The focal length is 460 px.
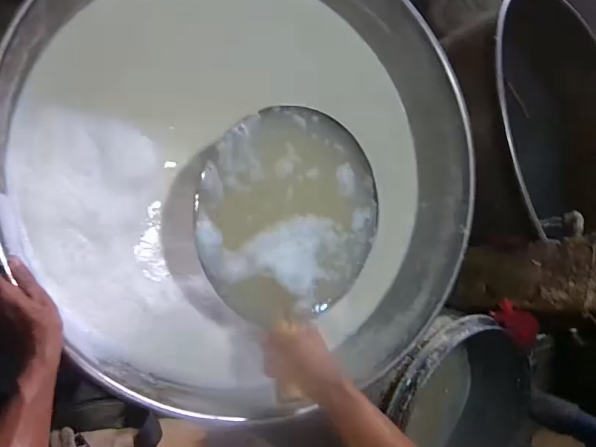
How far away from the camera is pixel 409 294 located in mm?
804

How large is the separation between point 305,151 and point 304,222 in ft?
0.314

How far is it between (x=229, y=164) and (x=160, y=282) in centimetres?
23.5

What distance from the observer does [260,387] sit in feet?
2.567

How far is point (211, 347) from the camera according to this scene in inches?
27.76

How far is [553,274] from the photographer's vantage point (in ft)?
2.606

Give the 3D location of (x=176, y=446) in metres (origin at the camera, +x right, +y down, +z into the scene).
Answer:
(-0.124, 0.260, 0.469)

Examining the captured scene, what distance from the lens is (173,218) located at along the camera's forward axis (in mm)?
691

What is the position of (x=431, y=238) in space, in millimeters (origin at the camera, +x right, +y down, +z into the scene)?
(250, 32, 826)

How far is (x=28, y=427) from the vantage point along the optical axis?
1.187 ft

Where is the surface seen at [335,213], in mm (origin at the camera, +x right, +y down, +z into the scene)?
(52, -14, 645)

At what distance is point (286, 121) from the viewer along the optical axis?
59.5cm

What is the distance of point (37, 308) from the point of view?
432 millimetres

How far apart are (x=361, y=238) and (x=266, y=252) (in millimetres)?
156

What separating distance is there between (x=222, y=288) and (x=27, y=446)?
30.0 cm

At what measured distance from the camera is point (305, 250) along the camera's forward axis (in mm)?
622
